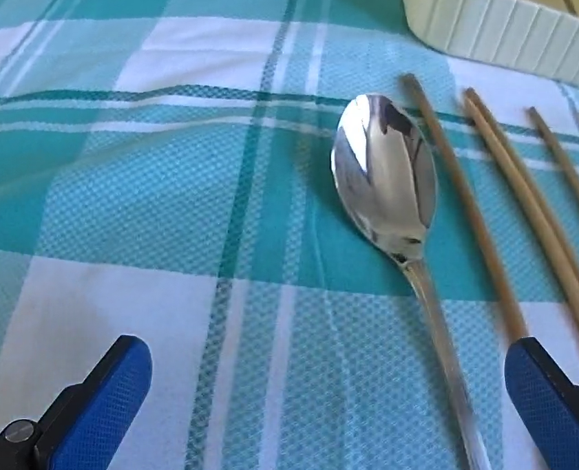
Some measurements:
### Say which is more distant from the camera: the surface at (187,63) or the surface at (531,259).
the surface at (187,63)

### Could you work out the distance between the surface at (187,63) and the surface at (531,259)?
7.5 in

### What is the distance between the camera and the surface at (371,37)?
8.9 in

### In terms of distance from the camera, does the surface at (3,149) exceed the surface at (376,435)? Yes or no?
yes

